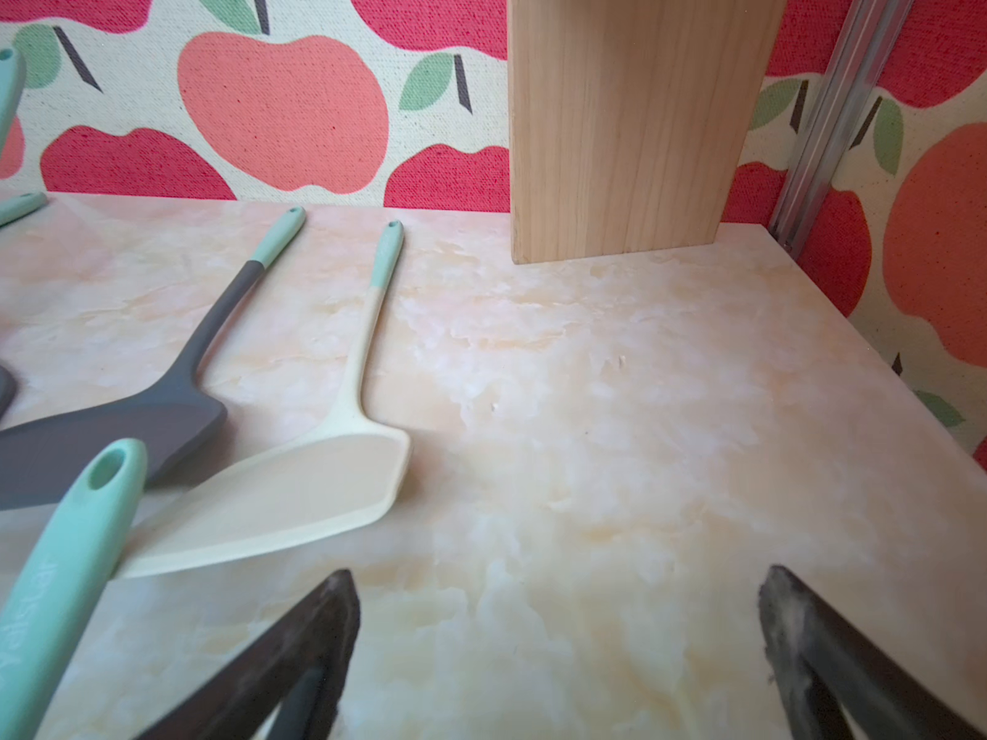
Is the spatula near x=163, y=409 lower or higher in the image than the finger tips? higher
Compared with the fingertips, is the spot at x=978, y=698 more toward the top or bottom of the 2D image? bottom
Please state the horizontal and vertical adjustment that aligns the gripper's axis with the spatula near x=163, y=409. left 20.0 centimetres, down 2.9 centimetres
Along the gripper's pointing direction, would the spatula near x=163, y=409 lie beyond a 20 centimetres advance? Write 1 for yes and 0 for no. 0
